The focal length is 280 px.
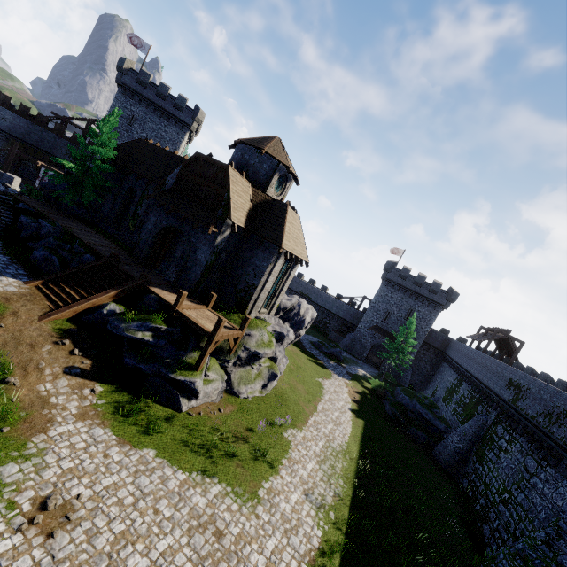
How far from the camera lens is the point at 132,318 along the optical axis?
14781 millimetres

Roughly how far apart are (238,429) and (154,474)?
5.40 m

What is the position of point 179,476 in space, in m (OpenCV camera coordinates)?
(-4.08, 7.55, 11.10)

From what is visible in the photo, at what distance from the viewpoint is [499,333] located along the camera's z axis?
3519 centimetres

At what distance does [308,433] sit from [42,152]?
159ft

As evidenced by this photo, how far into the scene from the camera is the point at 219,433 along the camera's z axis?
1363cm

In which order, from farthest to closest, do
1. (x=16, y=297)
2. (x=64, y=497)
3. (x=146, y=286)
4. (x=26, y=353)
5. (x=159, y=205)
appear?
1. (x=159, y=205)
2. (x=146, y=286)
3. (x=16, y=297)
4. (x=26, y=353)
5. (x=64, y=497)

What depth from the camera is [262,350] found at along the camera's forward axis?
19.3 metres

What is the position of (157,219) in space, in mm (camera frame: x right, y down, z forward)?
(-9178, -4669, 20609)

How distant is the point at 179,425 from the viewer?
1358 cm

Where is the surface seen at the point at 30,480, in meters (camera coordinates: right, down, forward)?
(-7.65, 5.96, 8.57)

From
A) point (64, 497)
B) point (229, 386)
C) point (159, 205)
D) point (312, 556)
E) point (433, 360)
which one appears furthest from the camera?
point (433, 360)

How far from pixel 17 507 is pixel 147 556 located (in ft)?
12.7

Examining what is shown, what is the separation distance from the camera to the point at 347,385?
3183cm

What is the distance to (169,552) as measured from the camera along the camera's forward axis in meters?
8.59

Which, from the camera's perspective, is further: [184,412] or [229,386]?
[229,386]

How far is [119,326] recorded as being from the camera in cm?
1422

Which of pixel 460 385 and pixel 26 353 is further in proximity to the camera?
pixel 460 385

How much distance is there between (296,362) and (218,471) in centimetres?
1678

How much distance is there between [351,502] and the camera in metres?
14.5

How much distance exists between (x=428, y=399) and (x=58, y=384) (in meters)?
32.3

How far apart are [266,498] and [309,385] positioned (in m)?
13.9

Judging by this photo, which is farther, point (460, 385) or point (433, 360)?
point (433, 360)
